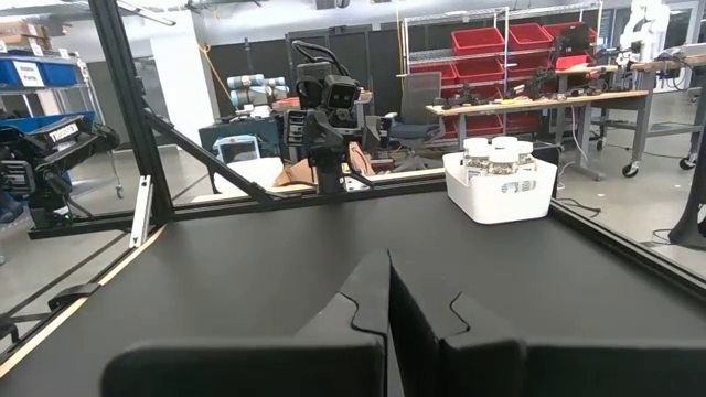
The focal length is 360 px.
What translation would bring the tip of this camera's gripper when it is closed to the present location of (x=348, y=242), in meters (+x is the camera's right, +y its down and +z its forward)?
(-0.022, 0.049, 0.469)

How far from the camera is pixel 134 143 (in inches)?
27.77

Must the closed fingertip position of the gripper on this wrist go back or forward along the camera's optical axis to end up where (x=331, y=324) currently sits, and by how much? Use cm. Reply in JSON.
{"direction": "back", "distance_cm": 4.8}

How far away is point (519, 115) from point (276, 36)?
3067mm

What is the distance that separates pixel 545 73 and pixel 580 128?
0.742 metres

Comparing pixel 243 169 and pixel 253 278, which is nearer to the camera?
pixel 253 278

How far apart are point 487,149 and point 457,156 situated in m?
0.139

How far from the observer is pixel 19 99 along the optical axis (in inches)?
143.02

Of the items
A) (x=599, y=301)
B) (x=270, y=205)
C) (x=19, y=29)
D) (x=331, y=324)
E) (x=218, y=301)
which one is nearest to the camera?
(x=331, y=324)

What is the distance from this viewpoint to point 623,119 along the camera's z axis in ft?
12.819

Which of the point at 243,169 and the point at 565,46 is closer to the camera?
the point at 243,169

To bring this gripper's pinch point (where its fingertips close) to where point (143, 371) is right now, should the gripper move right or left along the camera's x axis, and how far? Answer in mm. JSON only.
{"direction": "left", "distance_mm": 31}

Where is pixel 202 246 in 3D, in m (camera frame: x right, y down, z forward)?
(-0.266, 0.081, 0.621)

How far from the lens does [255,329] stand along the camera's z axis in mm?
389

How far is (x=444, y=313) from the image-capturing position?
0.214 feet

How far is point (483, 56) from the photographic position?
392.3cm

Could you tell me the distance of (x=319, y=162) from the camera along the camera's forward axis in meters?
0.746

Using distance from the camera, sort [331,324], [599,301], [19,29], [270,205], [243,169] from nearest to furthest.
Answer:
[331,324], [599,301], [270,205], [243,169], [19,29]

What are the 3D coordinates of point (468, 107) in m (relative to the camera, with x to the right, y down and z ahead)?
(1.083, -0.888, 3.422)

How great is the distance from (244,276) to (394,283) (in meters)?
0.460

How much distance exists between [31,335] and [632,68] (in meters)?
4.116

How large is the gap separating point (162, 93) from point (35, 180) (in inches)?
160.94

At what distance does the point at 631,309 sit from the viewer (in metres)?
0.359

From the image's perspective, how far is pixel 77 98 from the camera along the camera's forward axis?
4.009 metres

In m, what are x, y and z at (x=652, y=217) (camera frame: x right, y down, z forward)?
(2.035, 0.122, 2.424)

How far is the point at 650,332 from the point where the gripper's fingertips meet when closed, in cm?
35.5

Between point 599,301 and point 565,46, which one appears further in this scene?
point 565,46
